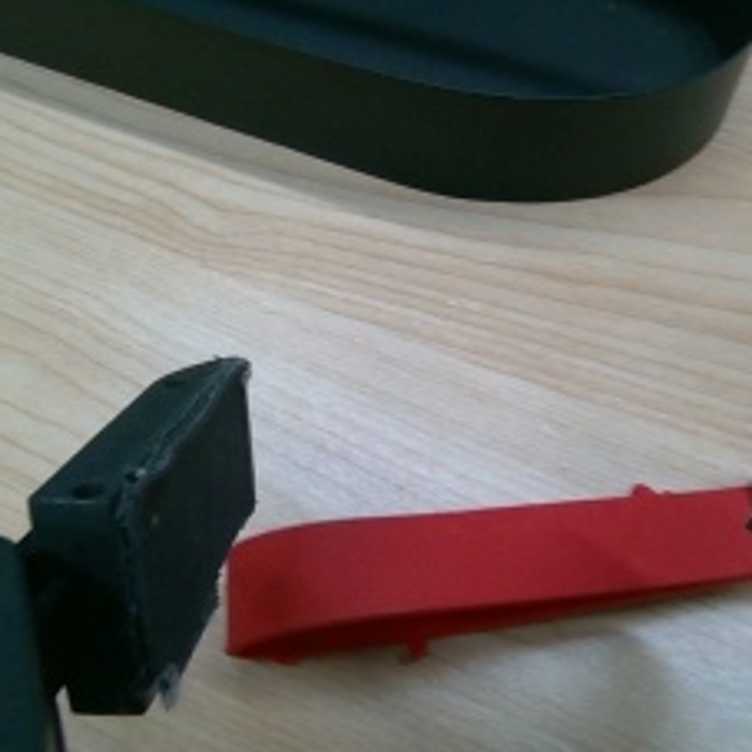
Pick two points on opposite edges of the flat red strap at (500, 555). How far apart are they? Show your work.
Actual span ≈ 2.0 cm
Edge pixels: (495, 508), (508, 627)
Span in pixels = √((508 − 495)² + (627 − 508)²) = 120 px
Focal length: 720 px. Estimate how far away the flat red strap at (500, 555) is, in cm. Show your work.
Depth = focal length × actual span ÷ span in pixels = 720 × 2.0 ÷ 120 = 12.0 cm
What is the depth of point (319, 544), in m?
0.110
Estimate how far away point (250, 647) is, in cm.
10.6
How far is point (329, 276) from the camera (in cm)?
16.6
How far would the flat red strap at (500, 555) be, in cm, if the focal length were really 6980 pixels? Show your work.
Depth = focal length × actual span ÷ span in pixels = 6980 × 2.0 ÷ 120 = 116.3 cm
